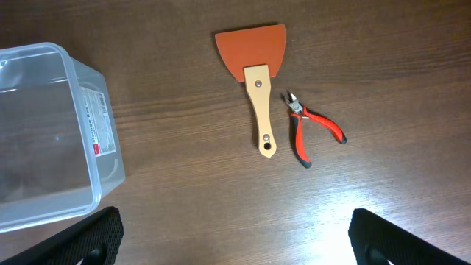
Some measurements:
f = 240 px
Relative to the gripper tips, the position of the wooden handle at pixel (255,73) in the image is higher.
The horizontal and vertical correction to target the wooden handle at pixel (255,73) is 0.029 m to the right and 0.006 m up.
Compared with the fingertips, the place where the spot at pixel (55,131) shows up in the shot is higher.
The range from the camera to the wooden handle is 0.334 m.
